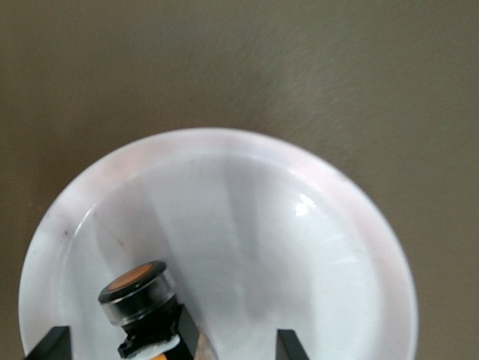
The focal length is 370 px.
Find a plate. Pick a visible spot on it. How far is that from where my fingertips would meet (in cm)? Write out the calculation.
Where the fingertips would meet: at (177, 339), depth ≈ 16.4 cm
Plate: at (271, 242), depth ≈ 17.4 cm
Forward = object depth − fingertip depth = 17.4 − 16.4 = 1.0 cm
Right of the fingertips ≈ 4.4 cm
Down from the fingertips ≈ -4.2 cm
Total distance = √(forward² + right² + down²) = √(1.0² + 4.4² + (-4.2)²) = 6.2 cm
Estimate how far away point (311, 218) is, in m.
0.17
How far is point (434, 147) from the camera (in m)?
0.17
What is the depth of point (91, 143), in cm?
17.9
